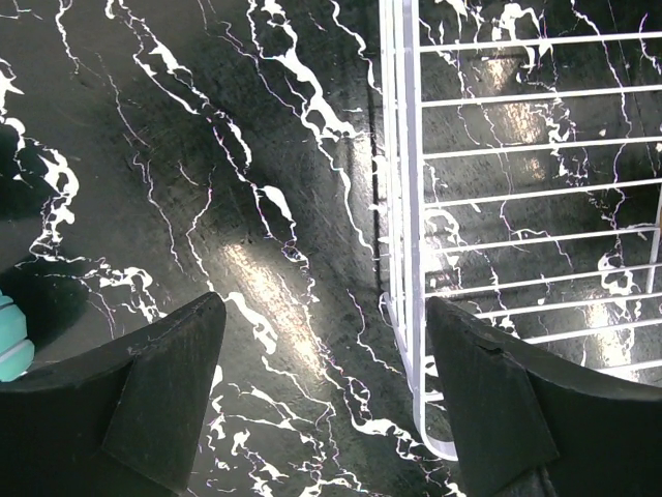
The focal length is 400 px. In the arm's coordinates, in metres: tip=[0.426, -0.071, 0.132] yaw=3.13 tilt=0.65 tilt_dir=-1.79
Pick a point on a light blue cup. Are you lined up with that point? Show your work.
Light blue cup: pixel (17, 349)
Going straight down, the gripper lands at: (300, 241)
Offset right in the image ~ -0.155 m
Offset up in the image ~ -0.049 m
Image right, in the arm's axes = (cos(yaw), sin(yaw)) = (cos(3.13), sin(3.13)) = (-1.000, 0.012)
Image up, in the arm's axes = (-sin(yaw), cos(yaw)) = (-0.012, -1.000)
Move = offset right * image right + offset up * image up = -0.155 * (-1.000, 0.012) + (-0.049) * (-0.012, -1.000) = (0.156, 0.047) m
New position = tip + move = (0.426, -0.071) + (0.156, 0.047) = (0.582, -0.024) m
Length of the move = sqrt(0.156**2 + 0.047**2) = 0.163 m
Lined up (within 0.02 m)? 0.163 >= 0.02, so no
